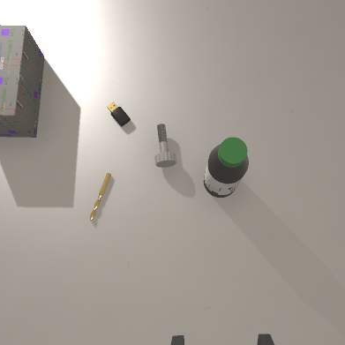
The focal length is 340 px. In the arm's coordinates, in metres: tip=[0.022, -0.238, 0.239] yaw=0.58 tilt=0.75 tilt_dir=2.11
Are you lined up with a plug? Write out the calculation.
Plug: pixel (118, 114)
Where the gripper would land if lowered vertically: (190, 299)
Offset right in the image: about -0.098 m
Offset up in the image: about 0.257 m
Image right, in the arm's axes = (cos(yaw), sin(yaw)) = (cos(0.58), sin(0.58)) = (0.836, 0.548)
Image up, in the arm's axes = (-sin(yaw), cos(yaw)) = (-0.548, 0.836)
Move = offset right * image right + offset up * image up = -0.098 * (0.836, 0.548) + 0.257 * (-0.548, 0.836) = (-0.223, 0.161) m
Target = tip + move = (0.022, -0.238) + (-0.223, 0.161) = (-0.201, -0.077) m
Length of the move = sqrt((-0.223)^2 + 0.161^2) = 0.275 m
Lined up (within 0.02 m)? 0.275 >= 0.02, so no
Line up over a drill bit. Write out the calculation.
Drill bit: pixel (101, 195)
Where the gripper would land if lowered vertically: (190, 299)
Offset right in the image: about -0.120 m
Offset up in the image: about 0.140 m
Image right, in the arm's axes = (cos(yaw), sin(yaw)) = (cos(0.58), sin(0.58)) = (0.836, 0.548)
Image up, in the arm's axes = (-sin(yaw), cos(yaw)) = (-0.548, 0.836)
Move = offset right * image right + offset up * image up = -0.120 * (0.836, 0.548) + 0.140 * (-0.548, 0.836) = (-0.177, 0.051) m
Target = tip + move = (0.022, -0.238) + (-0.177, 0.051) = (-0.155, -0.187) m
Length of the move = sqrt((-0.177)^2 + 0.051^2) = 0.184 m
Lined up to begin with (within 0.02 m)? 0.184 >= 0.02, so no
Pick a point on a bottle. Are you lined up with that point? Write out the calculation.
Bottle: pixel (226, 167)
Where the gripper would land if lowered vertically: (190, 299)
Offset right in the image: about 0.038 m
Offset up in the image: about 0.147 m
Image right, in the arm's axes = (cos(yaw), sin(yaw)) = (cos(0.58), sin(0.58)) = (0.836, 0.548)
Image up, in the arm's axes = (-sin(yaw), cos(yaw)) = (-0.548, 0.836)
Move = offset right * image right + offset up * image up = 0.038 * (0.836, 0.548) + 0.147 * (-0.548, 0.836) = (-0.049, 0.144) m
Target = tip + move = (0.022, -0.238) + (-0.049, 0.144) = (-0.027, -0.094) m
Length of the move = sqrt((-0.049)^2 + 0.144^2) = 0.152 m
Lined up (within 0.02 m)? 0.152 >= 0.02, so no
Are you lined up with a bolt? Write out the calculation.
Bolt: pixel (165, 156)
Where the gripper would land if lowered vertically: (190, 299)
Offset right in the image: about -0.032 m
Offset up in the image: about 0.186 m
Image right, in the arm's axes = (cos(yaw), sin(yaw)) = (cos(0.58), sin(0.58)) = (0.836, 0.548)
Image up, in the arm's axes = (-sin(yaw), cos(yaw)) = (-0.548, 0.836)
Move = offset right * image right + offset up * image up = -0.032 * (0.836, 0.548) + 0.186 * (-0.548, 0.836) = (-0.129, 0.138) m
Target = tip + move = (0.022, -0.238) + (-0.129, 0.138) = (-0.107, -0.100) m
Length of the move = sqrt((-0.129)^2 + 0.138^2) = 0.189 m
Lined up (within 0.02 m)? 0.189 >= 0.02, so no
